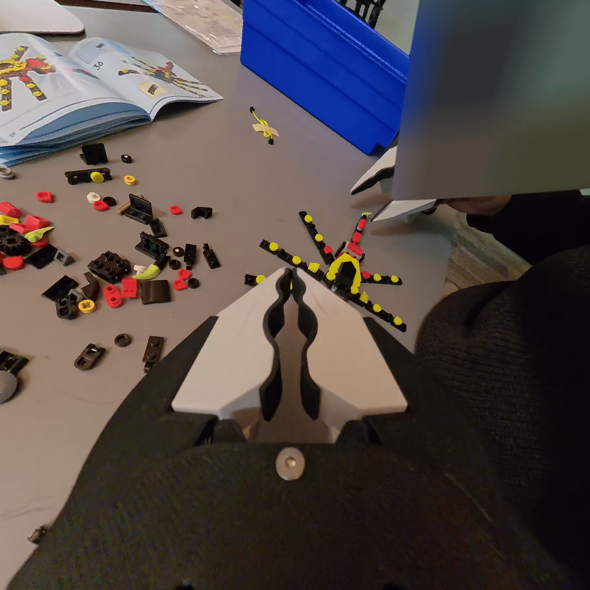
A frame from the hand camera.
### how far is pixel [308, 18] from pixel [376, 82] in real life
Approximately 0.121m

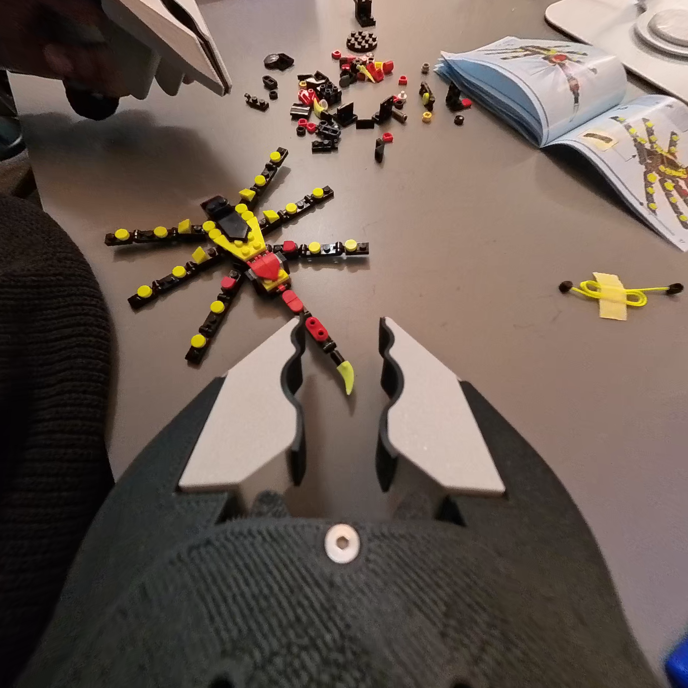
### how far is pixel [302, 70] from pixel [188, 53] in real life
Approximately 0.159m

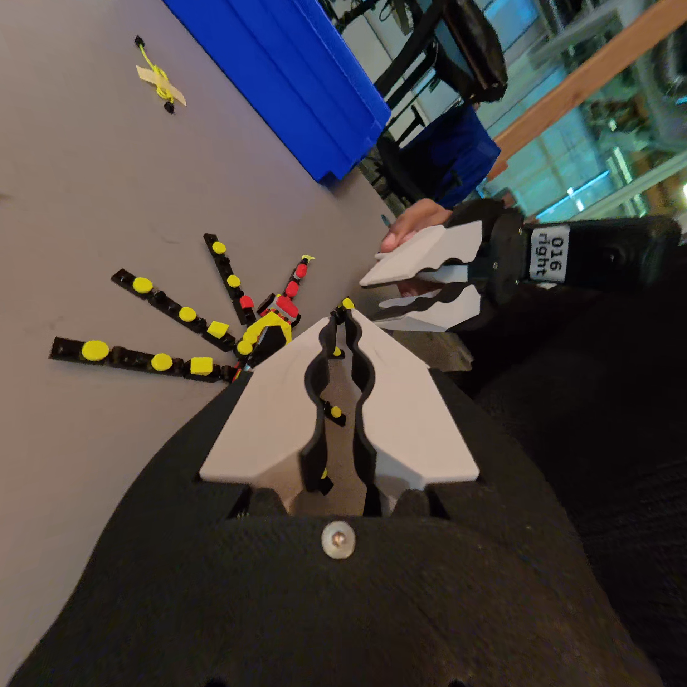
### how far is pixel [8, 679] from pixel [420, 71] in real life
Approximately 2.862m

